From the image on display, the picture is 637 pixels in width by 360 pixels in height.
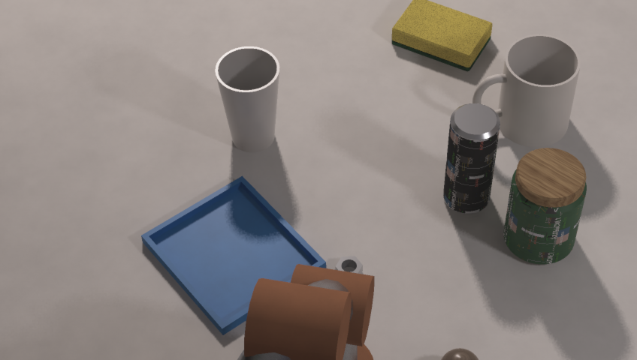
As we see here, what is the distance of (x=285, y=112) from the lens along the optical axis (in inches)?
60.07

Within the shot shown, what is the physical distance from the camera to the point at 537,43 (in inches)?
57.72

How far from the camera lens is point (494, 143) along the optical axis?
133.9cm

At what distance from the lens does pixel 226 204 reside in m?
1.433

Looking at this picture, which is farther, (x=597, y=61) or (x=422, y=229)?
(x=597, y=61)

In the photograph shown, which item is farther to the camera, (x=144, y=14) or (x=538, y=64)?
(x=144, y=14)

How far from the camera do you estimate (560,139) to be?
148.9 centimetres

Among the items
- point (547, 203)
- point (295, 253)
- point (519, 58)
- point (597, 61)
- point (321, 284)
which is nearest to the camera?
point (321, 284)

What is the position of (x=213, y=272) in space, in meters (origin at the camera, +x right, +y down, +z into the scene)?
(-0.115, 0.101, 1.372)

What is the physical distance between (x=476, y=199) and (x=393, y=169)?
11.6cm

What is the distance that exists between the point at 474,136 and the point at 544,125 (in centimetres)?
16.8

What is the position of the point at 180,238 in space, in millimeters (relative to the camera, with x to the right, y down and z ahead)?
(-154, 66, 1402)

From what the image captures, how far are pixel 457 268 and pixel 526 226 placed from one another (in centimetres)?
9.6

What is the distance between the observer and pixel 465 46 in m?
1.554

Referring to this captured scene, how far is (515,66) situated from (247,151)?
333mm

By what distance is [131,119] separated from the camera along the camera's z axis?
4.997 ft

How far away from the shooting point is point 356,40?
1.605 metres
